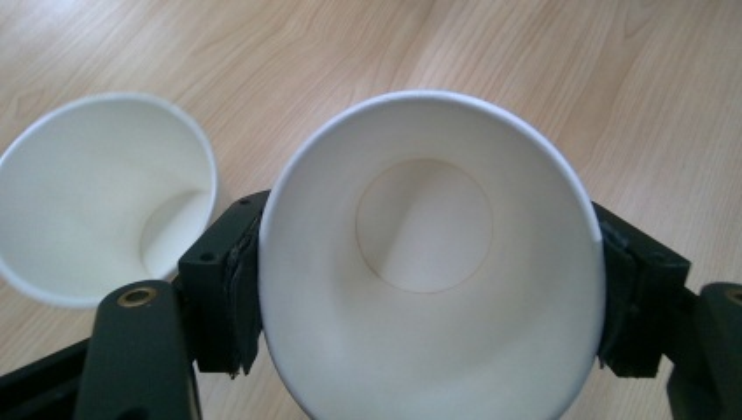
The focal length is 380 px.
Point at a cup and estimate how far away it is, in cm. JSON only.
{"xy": [431, 249], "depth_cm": 13.1}
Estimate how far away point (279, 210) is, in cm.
8.1
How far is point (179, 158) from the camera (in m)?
0.168
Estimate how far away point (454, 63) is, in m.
0.236
